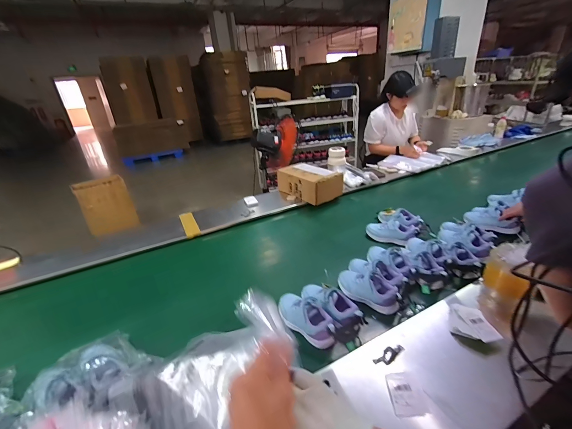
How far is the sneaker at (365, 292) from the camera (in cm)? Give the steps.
Edges: (338, 275), (399, 304)
Physical size across the view ~ 19.3 cm
Apparent size = sqrt((399 - 338)**2 + (304 - 275)**2) = 68 px
Focal length ~ 270 px
Depth = focal length * physical size / apparent size = 270 * 19.3 / 68 = 76.6 cm
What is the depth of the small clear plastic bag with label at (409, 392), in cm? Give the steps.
Edges: (400, 372), (413, 417)
Physical size across the view ~ 8.9 cm
Apparent size = sqrt((413 - 400)**2 + (417 - 372)**2) = 47 px
Depth = focal length * physical size / apparent size = 270 * 8.9 / 47 = 51.1 cm
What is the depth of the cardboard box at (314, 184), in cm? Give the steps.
Edges: (277, 175), (342, 192)
Physical size across the view ~ 36.8 cm
Apparent size = sqrt((342 - 277)**2 + (192 - 175)**2) = 67 px
Depth = focal length * physical size / apparent size = 270 * 36.8 / 67 = 148.3 cm
